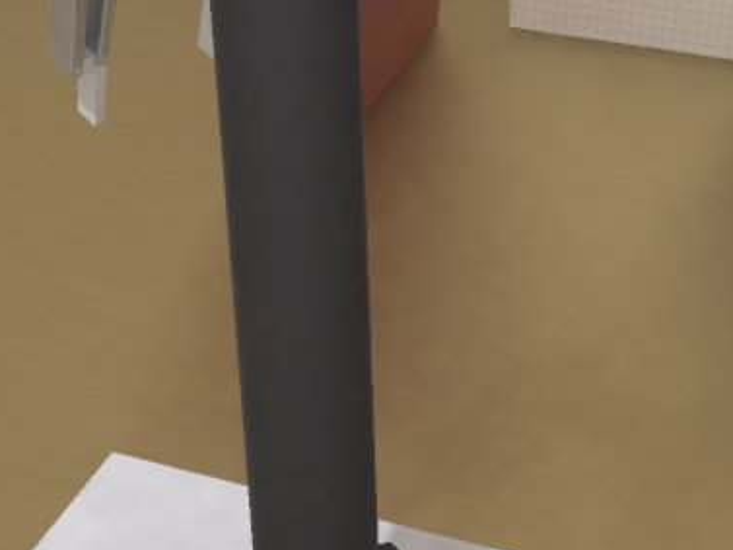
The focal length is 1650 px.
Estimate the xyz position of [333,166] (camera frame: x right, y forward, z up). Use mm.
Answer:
(-10, 482, 32)

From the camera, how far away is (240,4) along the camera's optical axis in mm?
461

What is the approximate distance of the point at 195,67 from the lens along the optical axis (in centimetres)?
282.7

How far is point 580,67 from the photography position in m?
2.82

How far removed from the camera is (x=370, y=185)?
2.48 metres

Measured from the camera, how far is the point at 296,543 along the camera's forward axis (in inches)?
20.99

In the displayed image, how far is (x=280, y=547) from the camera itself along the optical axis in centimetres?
53.6

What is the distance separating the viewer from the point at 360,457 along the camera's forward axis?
52.8 cm

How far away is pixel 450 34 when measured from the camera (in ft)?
9.64

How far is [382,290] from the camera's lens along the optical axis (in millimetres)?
2230

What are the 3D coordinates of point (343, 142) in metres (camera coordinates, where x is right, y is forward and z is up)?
(-0.007, 0.482, 0.038)
